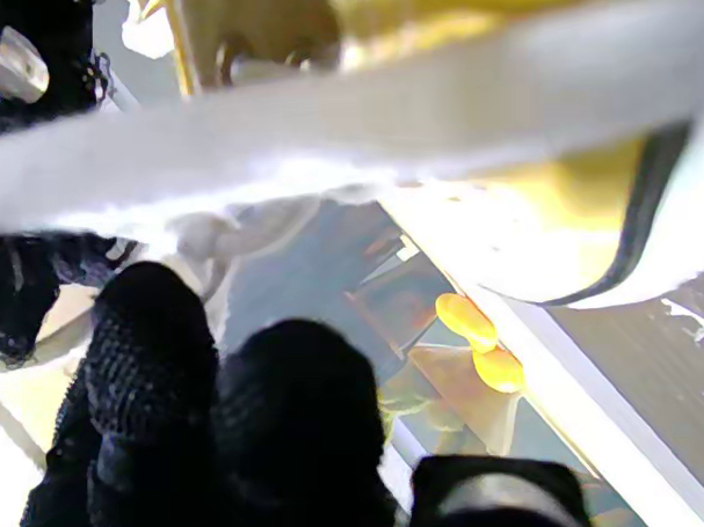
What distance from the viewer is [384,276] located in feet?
1.718

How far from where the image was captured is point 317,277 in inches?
20.84

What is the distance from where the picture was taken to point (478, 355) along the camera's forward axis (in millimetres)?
507

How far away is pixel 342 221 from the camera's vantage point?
0.534m

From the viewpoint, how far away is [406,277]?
0.522 meters

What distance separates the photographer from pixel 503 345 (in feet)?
1.660

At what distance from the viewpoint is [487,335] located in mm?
508

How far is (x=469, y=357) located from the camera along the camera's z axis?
50.8 centimetres

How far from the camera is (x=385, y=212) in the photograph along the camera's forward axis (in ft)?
1.734
